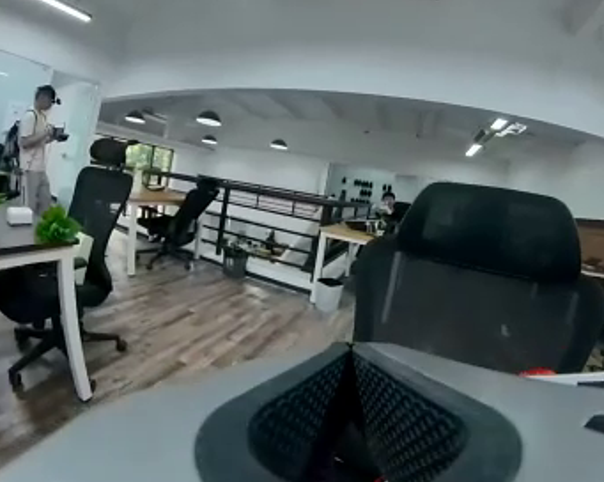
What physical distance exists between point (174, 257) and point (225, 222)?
786mm

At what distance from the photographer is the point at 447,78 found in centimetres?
204.4

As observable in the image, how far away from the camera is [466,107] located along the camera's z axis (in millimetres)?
2015

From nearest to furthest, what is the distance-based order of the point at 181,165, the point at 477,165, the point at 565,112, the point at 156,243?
the point at 565,112 → the point at 156,243 → the point at 477,165 → the point at 181,165

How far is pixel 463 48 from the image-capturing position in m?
1.931

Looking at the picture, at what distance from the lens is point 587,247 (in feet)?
8.298

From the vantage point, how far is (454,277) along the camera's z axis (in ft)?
1.597

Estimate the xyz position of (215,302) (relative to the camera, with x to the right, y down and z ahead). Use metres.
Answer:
(-0.772, 0.542, 2.387)

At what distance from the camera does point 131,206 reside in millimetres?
2377

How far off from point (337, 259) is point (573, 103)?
3.562 meters

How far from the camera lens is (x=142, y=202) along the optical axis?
2.437 m

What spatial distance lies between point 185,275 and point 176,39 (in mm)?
3426

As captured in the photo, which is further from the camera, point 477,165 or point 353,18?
point 477,165

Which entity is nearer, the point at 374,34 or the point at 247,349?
the point at 247,349

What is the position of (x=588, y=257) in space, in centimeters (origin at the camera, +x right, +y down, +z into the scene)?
(397.0, 37.0, 247.0)

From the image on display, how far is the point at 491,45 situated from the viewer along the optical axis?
1.806m

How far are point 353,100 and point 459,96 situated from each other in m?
1.142

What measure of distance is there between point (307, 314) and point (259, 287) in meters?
0.687

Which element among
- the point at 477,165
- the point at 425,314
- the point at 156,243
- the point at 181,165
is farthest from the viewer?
the point at 181,165

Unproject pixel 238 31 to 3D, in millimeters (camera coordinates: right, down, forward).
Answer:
(-942, -2663, 2891)

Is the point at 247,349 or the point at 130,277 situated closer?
the point at 247,349

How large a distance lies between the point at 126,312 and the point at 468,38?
390.6 centimetres

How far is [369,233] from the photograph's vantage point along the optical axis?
8.395ft
